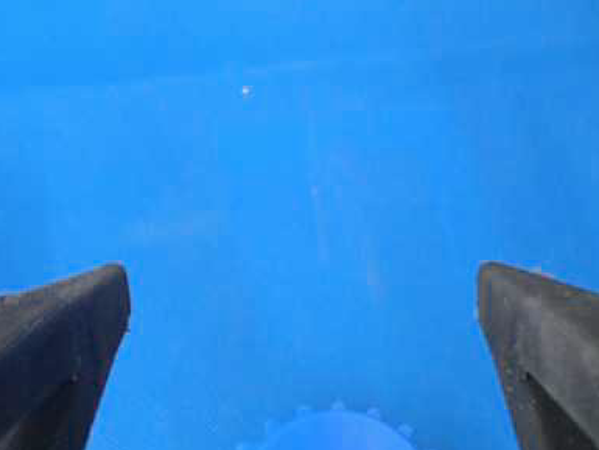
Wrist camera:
**Question:** Q: distance between the surface at (263, 165) and the surface at (280, 0)? Roughly is fine. Spell it out.
**Answer:** eight centimetres

**Question:** Quick check: how far is the surface at (125, 257) from the surface at (198, 307)? Roughly is fine. Spell it out.
**Answer:** three centimetres

**Question:** Any idea how far the surface at (315, 215) is from the surface at (209, 276)? Roughly is fine. Spell it out.
**Answer:** four centimetres

**Question:** Is distance camera to the surface at (209, 276) smaller than 40 centimetres? True or false?
**Answer:** true

**Question:** Which is nearer to us in this shot, the surface at (280, 0) or the surface at (274, 349)?
**Answer:** the surface at (274, 349)

**Question:** the camera and the surface at (198, 307) less than 20 centimetres apart? True or false?
**Answer:** false

